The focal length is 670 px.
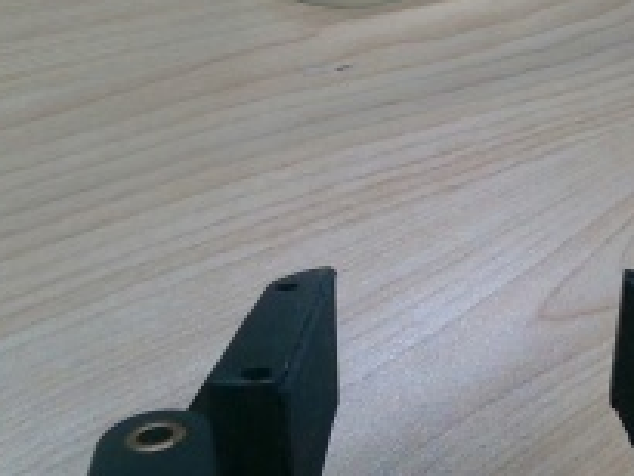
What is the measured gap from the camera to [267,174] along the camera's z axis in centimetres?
18.3

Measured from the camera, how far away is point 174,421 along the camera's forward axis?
0.231 ft

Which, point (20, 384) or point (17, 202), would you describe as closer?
point (20, 384)

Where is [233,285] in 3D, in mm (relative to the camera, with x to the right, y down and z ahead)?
(-18, 11, 156)

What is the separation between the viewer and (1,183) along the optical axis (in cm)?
17.3

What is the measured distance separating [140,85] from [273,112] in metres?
0.038

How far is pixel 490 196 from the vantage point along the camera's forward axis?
0.184 meters

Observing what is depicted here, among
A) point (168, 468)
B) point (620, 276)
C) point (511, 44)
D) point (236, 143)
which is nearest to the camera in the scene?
point (168, 468)

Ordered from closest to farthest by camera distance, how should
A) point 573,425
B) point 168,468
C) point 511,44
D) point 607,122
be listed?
point 168,468 < point 573,425 < point 607,122 < point 511,44

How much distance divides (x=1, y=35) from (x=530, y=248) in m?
0.165

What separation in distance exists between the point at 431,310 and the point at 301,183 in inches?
2.01

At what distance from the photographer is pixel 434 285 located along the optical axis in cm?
16.0

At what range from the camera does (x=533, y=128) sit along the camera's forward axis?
20.8 cm

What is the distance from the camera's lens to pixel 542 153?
0.201 metres

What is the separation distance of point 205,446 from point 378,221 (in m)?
0.114

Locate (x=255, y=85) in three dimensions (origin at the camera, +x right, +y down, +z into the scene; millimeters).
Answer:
(-18, -46, 210)

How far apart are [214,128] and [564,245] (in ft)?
0.331

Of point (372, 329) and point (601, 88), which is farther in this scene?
point (601, 88)

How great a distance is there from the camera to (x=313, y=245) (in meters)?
0.166

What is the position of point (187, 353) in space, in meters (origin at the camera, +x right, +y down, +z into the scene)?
(-0.026, 0.024, 0.142)

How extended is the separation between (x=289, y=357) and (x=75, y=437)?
0.070 metres

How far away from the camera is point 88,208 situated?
0.555 feet

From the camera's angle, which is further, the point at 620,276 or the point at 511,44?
the point at 511,44
